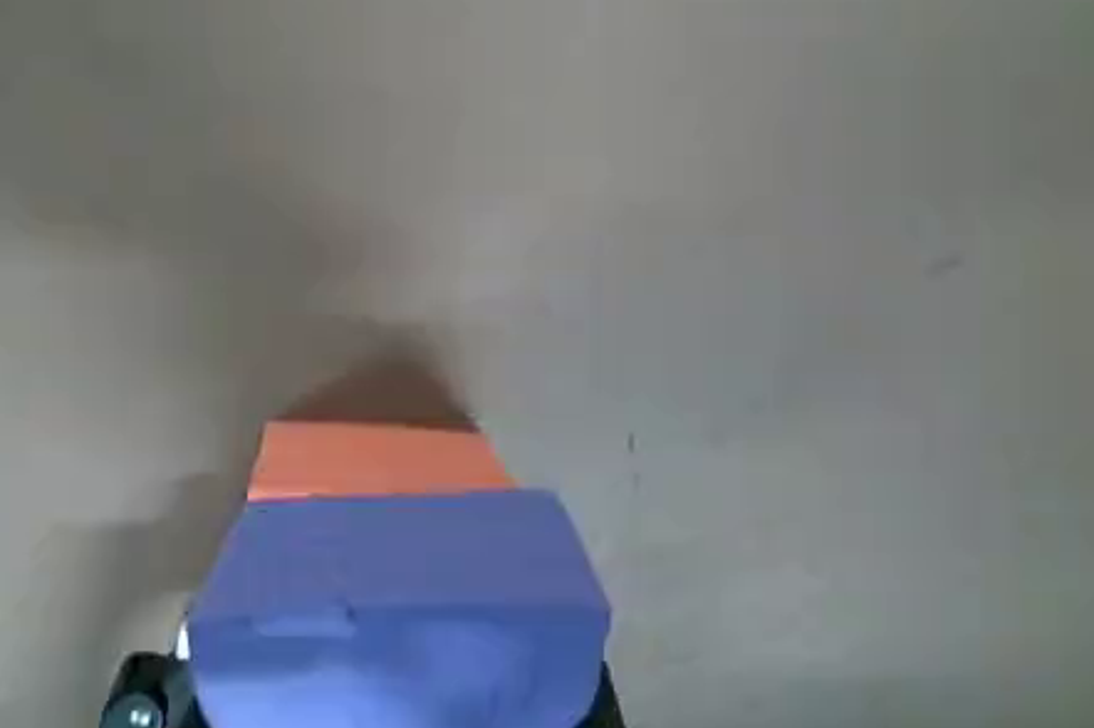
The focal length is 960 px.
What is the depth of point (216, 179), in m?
0.247
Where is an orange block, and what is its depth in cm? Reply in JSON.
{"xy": [372, 461], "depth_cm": 22.7}
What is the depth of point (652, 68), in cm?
25.7
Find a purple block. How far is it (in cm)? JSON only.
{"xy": [394, 702], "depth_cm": 13.0}
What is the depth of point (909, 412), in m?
0.284
